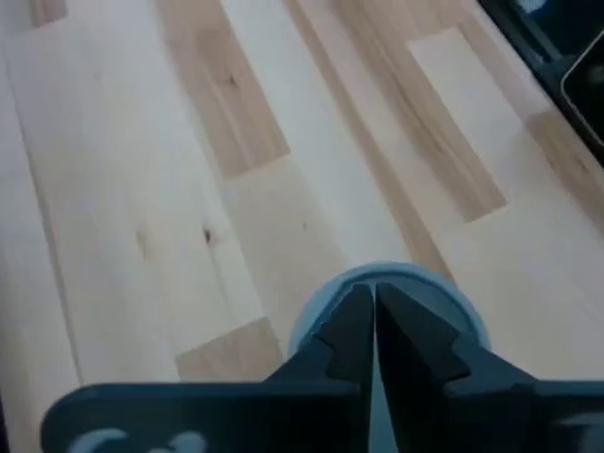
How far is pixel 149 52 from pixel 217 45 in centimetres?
4.0

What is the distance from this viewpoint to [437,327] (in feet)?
0.248

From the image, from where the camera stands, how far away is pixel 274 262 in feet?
0.663

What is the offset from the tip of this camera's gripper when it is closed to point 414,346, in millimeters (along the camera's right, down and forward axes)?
(1, 1, -39)

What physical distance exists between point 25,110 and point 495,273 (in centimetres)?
26.9

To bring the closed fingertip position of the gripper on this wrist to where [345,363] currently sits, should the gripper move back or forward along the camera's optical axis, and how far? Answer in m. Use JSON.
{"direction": "back", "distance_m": 0.045}

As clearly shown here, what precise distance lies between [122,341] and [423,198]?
16.0 centimetres

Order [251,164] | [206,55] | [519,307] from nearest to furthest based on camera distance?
[519,307] < [251,164] < [206,55]

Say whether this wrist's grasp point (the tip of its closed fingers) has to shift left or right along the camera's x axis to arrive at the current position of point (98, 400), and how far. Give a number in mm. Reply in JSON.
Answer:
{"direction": "left", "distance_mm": 37}

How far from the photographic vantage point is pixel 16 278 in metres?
0.210

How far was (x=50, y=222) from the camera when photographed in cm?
21.8

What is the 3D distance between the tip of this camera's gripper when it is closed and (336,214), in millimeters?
101

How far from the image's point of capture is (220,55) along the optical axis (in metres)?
0.241

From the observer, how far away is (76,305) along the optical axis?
20.3 cm

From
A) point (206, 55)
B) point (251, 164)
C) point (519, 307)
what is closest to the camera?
point (519, 307)

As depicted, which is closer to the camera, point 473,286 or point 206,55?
point 473,286

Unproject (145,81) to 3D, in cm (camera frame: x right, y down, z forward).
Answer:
(-8.9, -8.3, 24.1)

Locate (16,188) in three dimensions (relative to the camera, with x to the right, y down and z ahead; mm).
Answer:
(-150, -20, 226)

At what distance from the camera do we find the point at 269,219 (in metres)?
0.208

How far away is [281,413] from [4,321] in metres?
0.221

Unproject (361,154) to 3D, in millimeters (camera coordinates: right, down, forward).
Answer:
(32, -38, 212)

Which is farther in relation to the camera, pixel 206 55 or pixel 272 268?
pixel 206 55

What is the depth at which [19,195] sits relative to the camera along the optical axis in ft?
0.737

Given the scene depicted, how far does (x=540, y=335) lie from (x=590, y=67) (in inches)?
4.97

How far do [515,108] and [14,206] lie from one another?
269 mm

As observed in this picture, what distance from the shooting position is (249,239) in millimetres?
206

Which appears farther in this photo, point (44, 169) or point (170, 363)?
point (44, 169)
